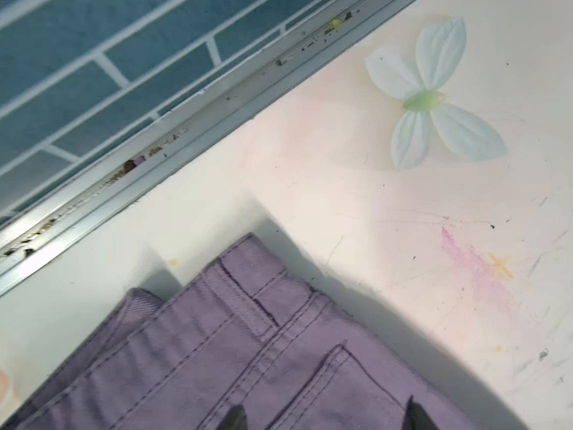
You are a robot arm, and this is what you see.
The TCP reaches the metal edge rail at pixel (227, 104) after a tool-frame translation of 7.2 cm to the left, 4.1 cm up and 18.1 cm forward.
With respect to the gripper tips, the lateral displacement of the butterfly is 6.2 cm to the right.
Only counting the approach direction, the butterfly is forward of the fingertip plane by 20.0 cm.
